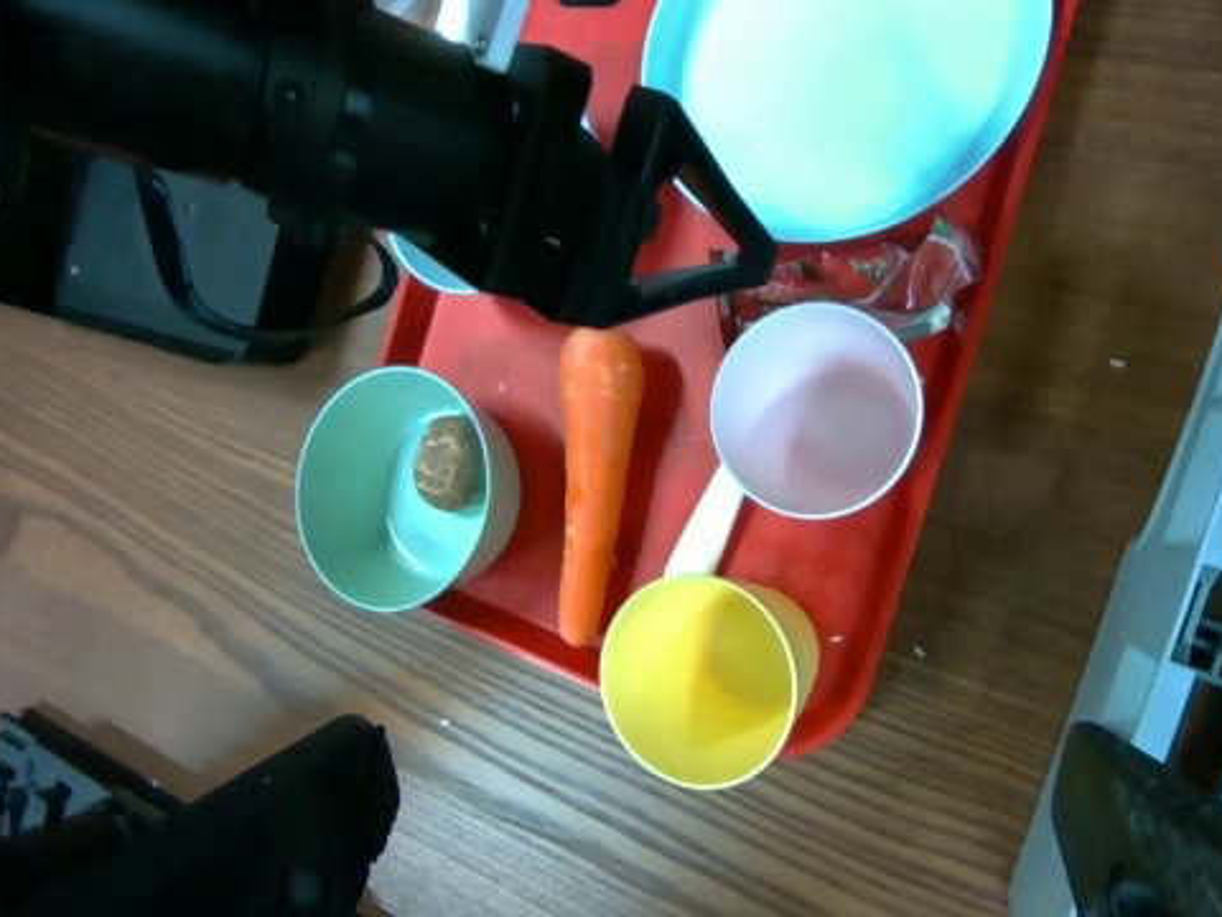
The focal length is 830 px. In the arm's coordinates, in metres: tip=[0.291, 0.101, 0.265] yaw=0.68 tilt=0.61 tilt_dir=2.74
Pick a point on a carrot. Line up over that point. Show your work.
Carrot: pixel (602, 368)
Where the gripper would land: (919, 603)
Error right in the image ≈ -0.133 m
Error up in the image ≈ 0.104 m
Image right, in the arm's axes = (cos(yaw), sin(yaw)) = (cos(0.68), sin(0.68)) = (0.778, 0.629)
Image up, in the arm's axes = (-sin(yaw), cos(yaw)) = (-0.629, 0.778)
Move = error right × image right + error up × image up = -0.133 × (0.778, 0.629) + 0.104 × (-0.629, 0.778) = (-0.169, -0.003) m
New position = tip + move = (0.291, 0.101) + (-0.169, -0.003) = (0.122, 0.098) m
Length of the move = √((-0.169)² + (-0.003)²) = 0.169 m
Lined up already (within 0.02 m)? 0.169 ≥ 0.02, so no
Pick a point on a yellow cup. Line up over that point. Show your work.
Yellow cup: pixel (709, 661)
Where the gripper would land: (919, 603)
Error right in the image ≈ -0.090 m
Error up in the image ≈ -0.027 m
Image right, in the arm's axes = (cos(yaw), sin(yaw)) = (cos(0.68), sin(0.68)) = (0.778, 0.629)
Image up, in the arm's axes = (-sin(yaw), cos(yaw)) = (-0.629, 0.778)
Move = error right × image right + error up × image up = -0.090 × (0.778, 0.629) + (-0.027) × (-0.629, 0.778) = (-0.053, -0.078) m
New position = tip + move = (0.291, 0.101) + (-0.053, -0.078) = (0.238, 0.023) m
Length of the move = √((-0.053)² + (-0.078)²) = 0.094 m
Lined up already (within 0.02 m)? 0.094 ≥ 0.02, so no
